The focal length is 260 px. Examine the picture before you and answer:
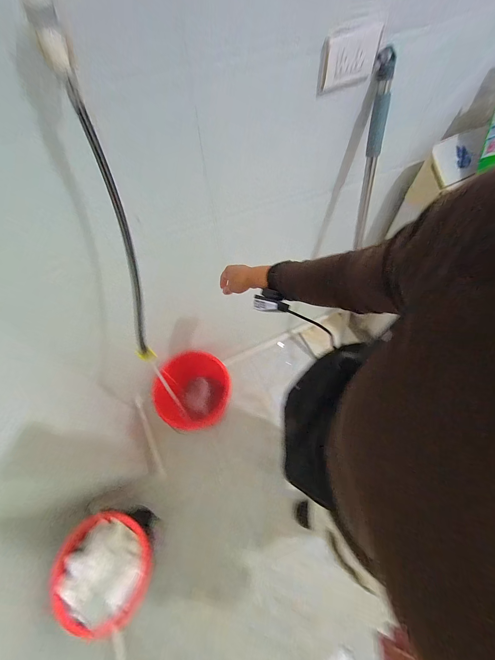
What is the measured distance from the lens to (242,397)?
4.116 ft

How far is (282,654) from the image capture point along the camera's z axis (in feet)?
2.85

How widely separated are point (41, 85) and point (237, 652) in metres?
1.53

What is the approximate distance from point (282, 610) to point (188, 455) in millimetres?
635

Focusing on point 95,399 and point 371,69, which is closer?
point 371,69

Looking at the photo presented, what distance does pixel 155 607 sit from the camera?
0.91 meters

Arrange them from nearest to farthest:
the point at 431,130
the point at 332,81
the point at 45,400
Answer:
the point at 332,81, the point at 431,130, the point at 45,400

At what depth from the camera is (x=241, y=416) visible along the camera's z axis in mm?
1233

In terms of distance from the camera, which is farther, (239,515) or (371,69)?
(239,515)

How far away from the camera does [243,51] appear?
1.446 feet

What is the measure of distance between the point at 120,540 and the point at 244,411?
2.052 ft

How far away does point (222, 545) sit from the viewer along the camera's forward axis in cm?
102.5

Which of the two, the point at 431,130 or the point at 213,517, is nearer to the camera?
the point at 431,130

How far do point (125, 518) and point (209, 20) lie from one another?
1214mm

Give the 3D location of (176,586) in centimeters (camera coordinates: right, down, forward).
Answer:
(-25.7, 92.3, 93.6)

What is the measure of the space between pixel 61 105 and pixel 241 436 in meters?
1.21

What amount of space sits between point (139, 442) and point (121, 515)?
31.4 centimetres

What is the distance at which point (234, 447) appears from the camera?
3.968ft

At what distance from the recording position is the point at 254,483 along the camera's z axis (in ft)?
3.77

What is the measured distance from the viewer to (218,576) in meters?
0.97

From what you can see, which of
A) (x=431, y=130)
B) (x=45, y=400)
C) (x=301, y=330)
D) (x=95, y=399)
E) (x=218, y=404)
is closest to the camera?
(x=431, y=130)

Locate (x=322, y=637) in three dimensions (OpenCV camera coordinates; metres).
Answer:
(0.257, 1.055, 0.894)

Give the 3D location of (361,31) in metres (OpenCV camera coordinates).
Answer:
(0.203, -0.532, 0.464)
